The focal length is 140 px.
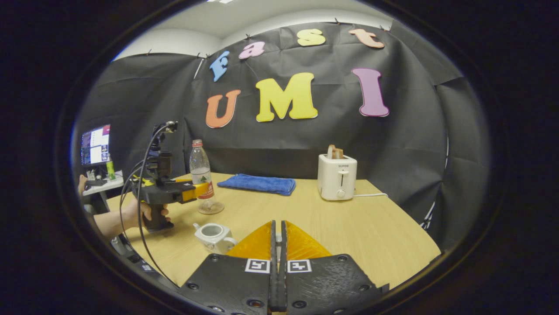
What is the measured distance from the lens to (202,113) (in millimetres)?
948

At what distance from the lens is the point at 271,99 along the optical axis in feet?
2.443

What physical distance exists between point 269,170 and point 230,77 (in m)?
0.882

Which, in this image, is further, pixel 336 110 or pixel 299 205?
pixel 336 110

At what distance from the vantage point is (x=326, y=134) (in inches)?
25.21

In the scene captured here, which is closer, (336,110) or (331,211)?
(331,211)

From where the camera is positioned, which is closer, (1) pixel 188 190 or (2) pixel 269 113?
(1) pixel 188 190

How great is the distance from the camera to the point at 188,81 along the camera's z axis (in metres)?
0.944

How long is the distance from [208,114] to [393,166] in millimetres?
1275

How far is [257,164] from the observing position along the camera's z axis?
31.85 inches

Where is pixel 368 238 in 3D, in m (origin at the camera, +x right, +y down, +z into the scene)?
(0.203, 0.202, 0.224)

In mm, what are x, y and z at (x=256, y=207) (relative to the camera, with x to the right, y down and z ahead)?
(-82, 174, 440)

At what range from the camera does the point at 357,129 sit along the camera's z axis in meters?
0.567

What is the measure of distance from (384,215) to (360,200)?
0.452 ft

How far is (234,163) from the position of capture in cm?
86.1

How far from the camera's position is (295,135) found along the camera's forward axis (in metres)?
0.711

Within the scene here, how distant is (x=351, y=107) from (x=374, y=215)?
526 mm

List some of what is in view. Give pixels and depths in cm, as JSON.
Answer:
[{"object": "white toaster", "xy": [336, 177], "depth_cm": 44.0}, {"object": "coaster", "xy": [211, 208], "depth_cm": 40.2}, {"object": "wooden table", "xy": [349, 227], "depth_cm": 28.7}, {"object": "white teapot", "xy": [214, 236], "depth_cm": 18.8}, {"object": "bottle", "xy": [199, 170], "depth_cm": 31.3}, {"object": "folded blue cloth", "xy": [257, 184], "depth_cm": 60.9}]
